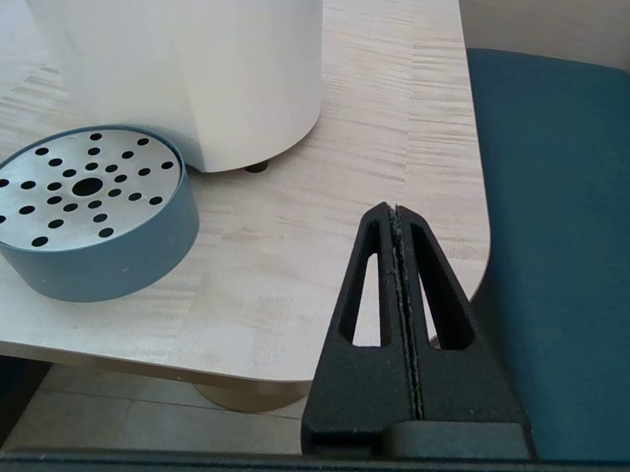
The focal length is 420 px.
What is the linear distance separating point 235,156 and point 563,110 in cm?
90.4

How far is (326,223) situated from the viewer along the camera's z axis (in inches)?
12.73

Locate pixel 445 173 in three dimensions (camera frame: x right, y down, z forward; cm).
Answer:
(11.4, -5.5, 36.2)

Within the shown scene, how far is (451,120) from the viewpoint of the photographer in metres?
0.418

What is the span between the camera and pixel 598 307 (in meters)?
0.592

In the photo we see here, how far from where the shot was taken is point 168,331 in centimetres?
26.3

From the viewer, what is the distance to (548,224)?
70.4cm

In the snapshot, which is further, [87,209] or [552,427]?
[552,427]

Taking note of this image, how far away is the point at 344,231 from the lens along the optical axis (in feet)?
1.040

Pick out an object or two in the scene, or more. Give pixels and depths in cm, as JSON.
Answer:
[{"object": "teal bench seat", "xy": [600, 248], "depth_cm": 66.4}]

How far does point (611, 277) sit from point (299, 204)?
0.566m

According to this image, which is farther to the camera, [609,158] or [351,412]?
[609,158]

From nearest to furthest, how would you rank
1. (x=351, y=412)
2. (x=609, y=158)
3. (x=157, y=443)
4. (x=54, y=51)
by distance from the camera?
(x=351, y=412), (x=54, y=51), (x=609, y=158), (x=157, y=443)

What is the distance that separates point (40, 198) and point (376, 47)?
16.09 inches

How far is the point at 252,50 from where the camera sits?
28.5 cm

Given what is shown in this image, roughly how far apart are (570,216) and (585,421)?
371 mm

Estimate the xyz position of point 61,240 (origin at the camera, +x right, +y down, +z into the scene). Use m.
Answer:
(-0.141, 0.003, 0.250)

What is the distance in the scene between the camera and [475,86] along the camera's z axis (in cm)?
100.8
